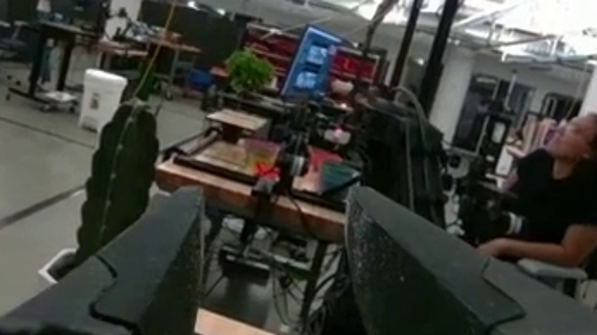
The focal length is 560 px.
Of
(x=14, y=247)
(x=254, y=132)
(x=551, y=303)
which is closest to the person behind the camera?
(x=551, y=303)

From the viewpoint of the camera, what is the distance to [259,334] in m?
0.903

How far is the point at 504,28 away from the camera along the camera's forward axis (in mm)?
5295

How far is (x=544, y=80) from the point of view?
527.2 cm

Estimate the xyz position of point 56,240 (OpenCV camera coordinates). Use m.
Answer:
(-1.402, 0.427, 3.130)

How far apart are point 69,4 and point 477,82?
4.100 metres

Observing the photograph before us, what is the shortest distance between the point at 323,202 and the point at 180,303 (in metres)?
1.926

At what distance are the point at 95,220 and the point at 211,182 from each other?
4.280ft

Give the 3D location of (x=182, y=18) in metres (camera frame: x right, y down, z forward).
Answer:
(-1.200, -1.530, 5.538)

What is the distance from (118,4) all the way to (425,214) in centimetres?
564.9

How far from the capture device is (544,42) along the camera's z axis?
5249 millimetres

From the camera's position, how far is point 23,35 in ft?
17.995

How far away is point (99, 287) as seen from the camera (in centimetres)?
6.4

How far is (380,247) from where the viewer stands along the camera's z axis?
0.296 feet

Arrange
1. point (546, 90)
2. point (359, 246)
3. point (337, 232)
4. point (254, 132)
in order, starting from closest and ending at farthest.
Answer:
point (359, 246) → point (337, 232) → point (254, 132) → point (546, 90)

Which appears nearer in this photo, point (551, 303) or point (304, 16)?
point (551, 303)

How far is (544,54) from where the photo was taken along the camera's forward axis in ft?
17.254

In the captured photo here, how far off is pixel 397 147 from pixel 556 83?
5.126m

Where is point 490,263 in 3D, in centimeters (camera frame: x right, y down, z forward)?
(2.5, 1.2, 7.7)

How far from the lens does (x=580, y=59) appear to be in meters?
5.198

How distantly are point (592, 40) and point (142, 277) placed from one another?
19.078 feet

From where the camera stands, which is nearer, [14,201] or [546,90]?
[14,201]
